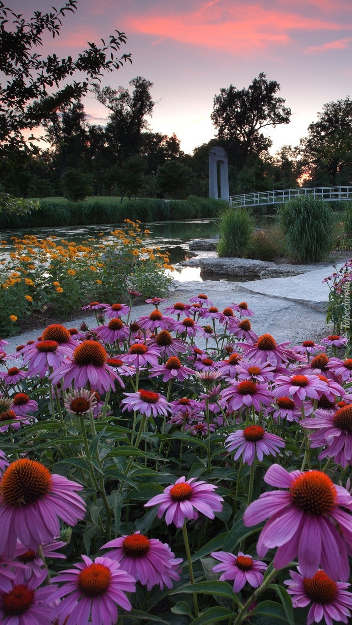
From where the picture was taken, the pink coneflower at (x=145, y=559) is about 614 millimeters away.
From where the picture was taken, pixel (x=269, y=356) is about 789 millimeters away.
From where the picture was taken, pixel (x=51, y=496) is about 587 millimeters away.
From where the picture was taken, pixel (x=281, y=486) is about 571 millimeters away.
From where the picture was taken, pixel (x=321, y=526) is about 558 millimeters away.
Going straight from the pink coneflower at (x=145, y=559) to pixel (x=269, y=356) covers 330 millimeters.
